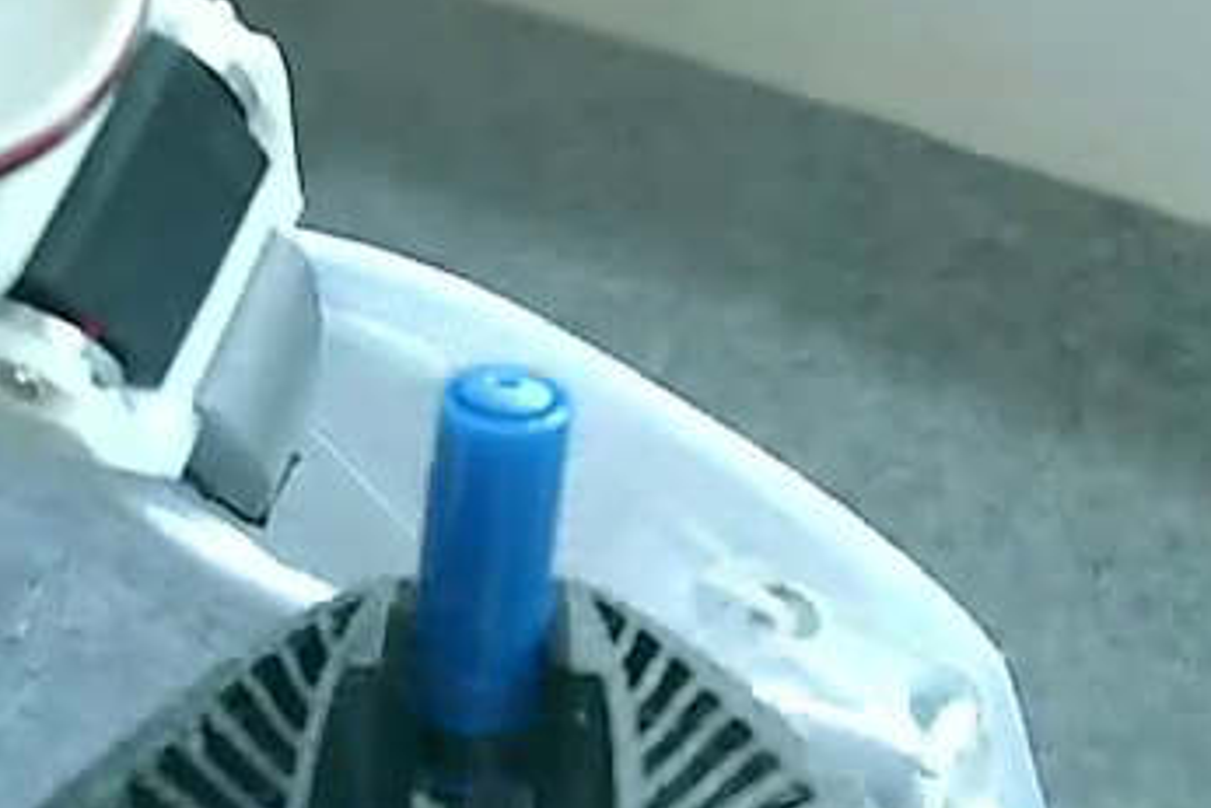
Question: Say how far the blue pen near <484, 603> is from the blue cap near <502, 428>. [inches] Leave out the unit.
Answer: 0.6

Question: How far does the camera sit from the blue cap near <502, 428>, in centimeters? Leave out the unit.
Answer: 11.5

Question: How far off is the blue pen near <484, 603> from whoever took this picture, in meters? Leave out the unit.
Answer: 0.118

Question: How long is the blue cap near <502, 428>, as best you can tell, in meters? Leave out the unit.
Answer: 0.029

